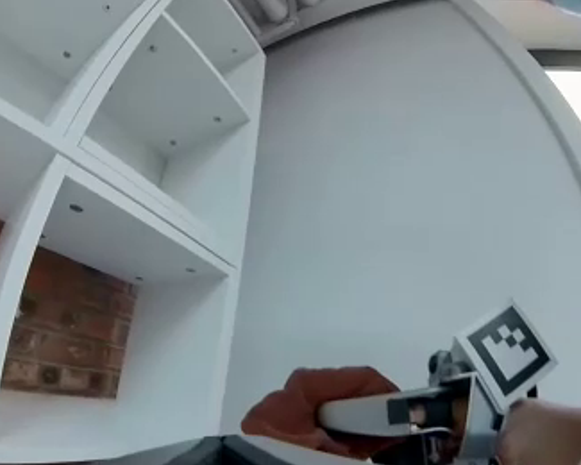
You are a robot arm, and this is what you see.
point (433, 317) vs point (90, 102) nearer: point (90, 102)
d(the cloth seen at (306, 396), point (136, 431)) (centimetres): 21.1
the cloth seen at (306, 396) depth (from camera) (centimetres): 20.6
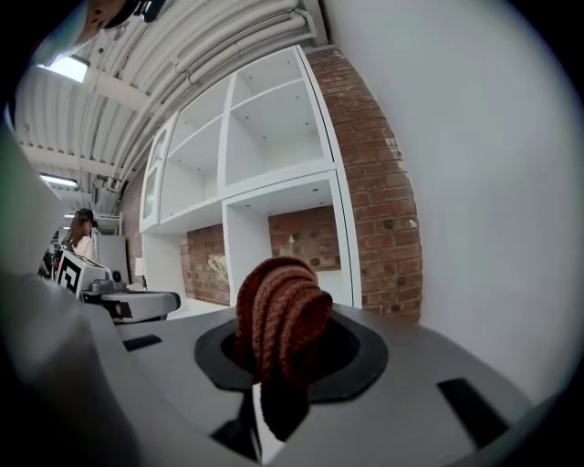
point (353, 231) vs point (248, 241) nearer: point (353, 231)
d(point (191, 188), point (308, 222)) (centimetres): 64.4
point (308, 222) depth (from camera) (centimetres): 58.0
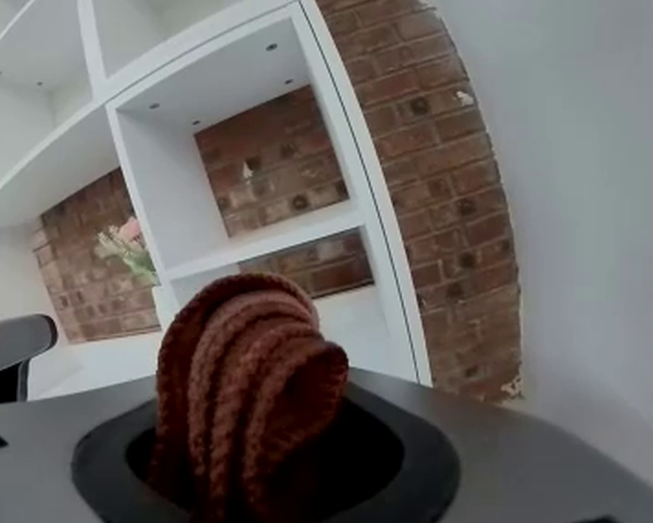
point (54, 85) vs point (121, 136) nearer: point (121, 136)
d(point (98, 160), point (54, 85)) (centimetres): 37.4
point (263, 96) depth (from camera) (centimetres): 43.3
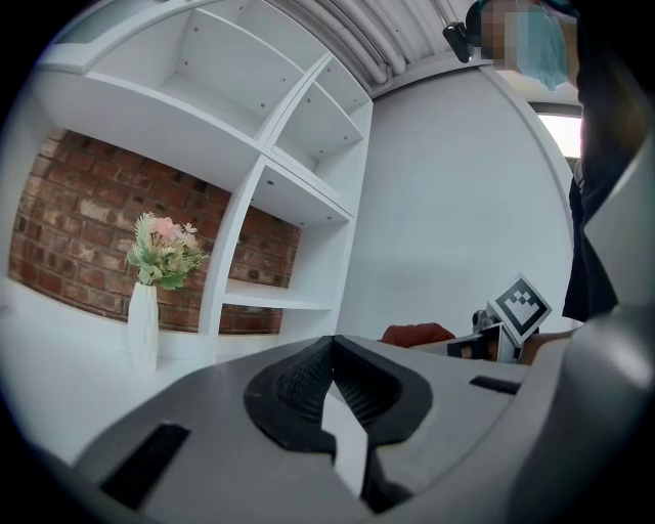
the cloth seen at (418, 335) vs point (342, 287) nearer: cloth seen at (418, 335)
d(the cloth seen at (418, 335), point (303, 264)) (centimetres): 40.6
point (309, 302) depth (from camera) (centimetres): 34.9
